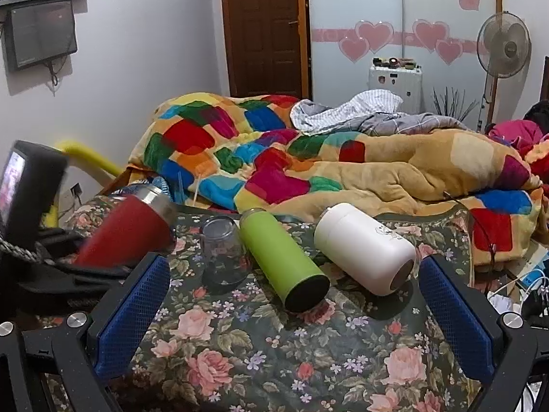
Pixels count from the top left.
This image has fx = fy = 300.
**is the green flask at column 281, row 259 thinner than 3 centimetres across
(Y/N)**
N.

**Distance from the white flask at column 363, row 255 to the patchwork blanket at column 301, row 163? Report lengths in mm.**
561 millimetres.

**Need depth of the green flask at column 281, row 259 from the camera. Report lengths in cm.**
37 centimetres.

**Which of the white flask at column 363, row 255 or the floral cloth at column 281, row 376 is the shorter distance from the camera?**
The floral cloth.

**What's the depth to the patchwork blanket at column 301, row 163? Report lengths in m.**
0.89 metres.

